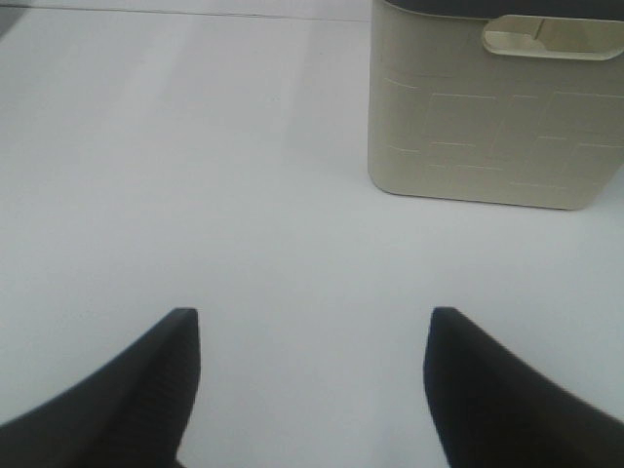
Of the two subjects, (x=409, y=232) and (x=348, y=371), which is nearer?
(x=348, y=371)

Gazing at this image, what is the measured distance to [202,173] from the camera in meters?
0.505

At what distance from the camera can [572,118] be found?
0.373 m

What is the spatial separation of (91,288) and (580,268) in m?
0.423

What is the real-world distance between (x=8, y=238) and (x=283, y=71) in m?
0.357

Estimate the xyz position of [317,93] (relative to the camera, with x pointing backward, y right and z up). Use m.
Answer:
(-0.590, 0.006, 0.150)

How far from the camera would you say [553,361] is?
0.377m

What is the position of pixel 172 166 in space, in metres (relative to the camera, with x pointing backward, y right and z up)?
(-0.511, -0.147, 0.053)

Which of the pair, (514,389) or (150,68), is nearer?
(514,389)

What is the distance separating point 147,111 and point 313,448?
1.344 ft

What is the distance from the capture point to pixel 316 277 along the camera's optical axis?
42.7 centimetres

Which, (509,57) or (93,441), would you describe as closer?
(93,441)

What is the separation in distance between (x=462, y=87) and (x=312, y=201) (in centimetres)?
18.1

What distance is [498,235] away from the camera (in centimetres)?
45.4

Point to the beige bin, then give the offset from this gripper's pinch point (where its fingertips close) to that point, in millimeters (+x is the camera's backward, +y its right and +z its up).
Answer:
[487,127], offset (-272, 140, 103)

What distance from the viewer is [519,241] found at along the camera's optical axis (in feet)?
1.474

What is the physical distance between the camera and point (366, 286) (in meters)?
0.421

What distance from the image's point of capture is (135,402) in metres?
0.080
